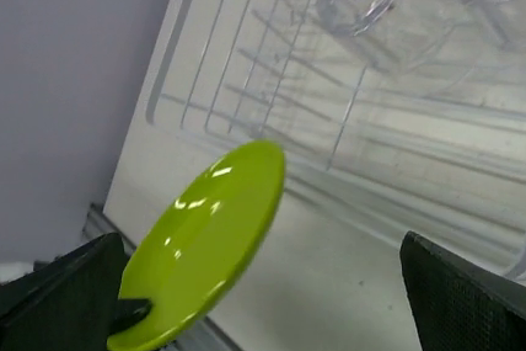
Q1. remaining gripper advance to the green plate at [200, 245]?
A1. approx. 7.2 cm

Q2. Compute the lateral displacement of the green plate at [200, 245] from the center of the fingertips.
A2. 3.9 cm to the left

